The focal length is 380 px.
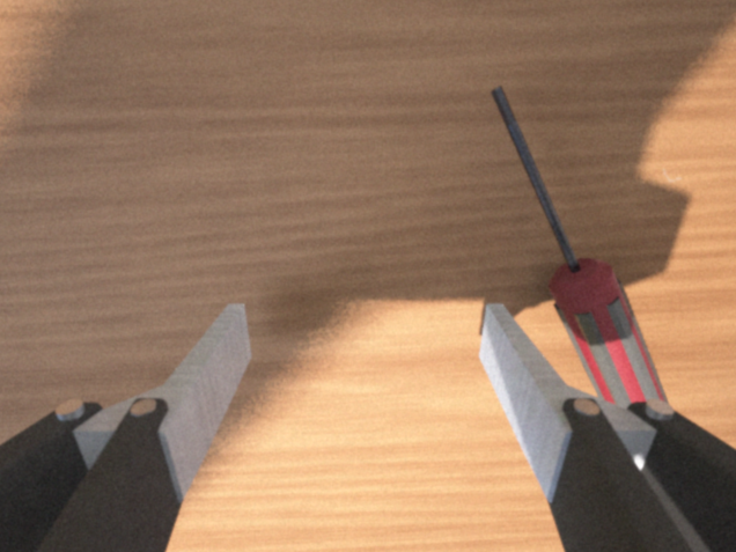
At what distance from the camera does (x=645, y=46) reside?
106 mm

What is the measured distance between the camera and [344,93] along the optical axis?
109mm

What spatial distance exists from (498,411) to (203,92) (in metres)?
0.155

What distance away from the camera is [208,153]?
0.375 feet

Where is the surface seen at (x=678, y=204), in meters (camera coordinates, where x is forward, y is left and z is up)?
(0.124, -0.101, 0.023)

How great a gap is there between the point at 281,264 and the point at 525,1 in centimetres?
10.3

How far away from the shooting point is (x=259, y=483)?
0.170m

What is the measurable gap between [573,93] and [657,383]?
4.09 inches

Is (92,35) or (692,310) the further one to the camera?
(692,310)

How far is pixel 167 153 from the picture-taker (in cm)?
11.4

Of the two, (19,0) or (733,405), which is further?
(733,405)

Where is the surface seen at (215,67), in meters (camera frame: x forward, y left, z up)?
(0.106, 0.043, 0.058)

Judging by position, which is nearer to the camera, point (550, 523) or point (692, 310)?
point (692, 310)

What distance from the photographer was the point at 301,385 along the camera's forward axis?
149 millimetres

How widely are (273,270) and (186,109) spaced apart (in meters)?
0.054

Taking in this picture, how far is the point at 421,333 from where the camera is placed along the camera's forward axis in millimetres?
141

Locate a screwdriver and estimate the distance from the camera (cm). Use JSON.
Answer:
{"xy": [591, 303], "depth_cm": 11.6}

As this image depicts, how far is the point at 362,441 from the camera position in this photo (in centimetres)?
16.2
